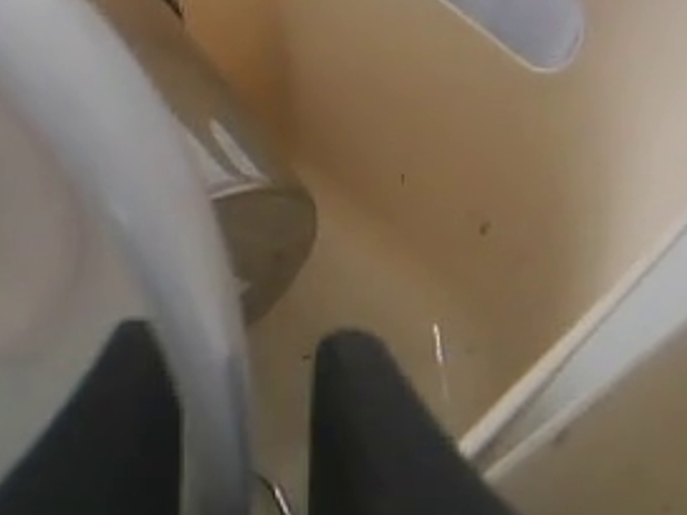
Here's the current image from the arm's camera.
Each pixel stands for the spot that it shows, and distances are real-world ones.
The direct distance between point (236,124) and point (579,114) works out to 8 centimetres.
Point (655,172) is at a depth of 25 centimetres.
Of point (678,359) and point (236,124), the one with the larger depth is point (236,124).
Looking at point (306,334) and point (579,114), what sits nearer the lens is point (579,114).
Measured from the camera, the closer of point (418,150) and point (385,384) is point (385,384).
The vector from point (385,384) to point (678,359) has a length of 12 centimetres.
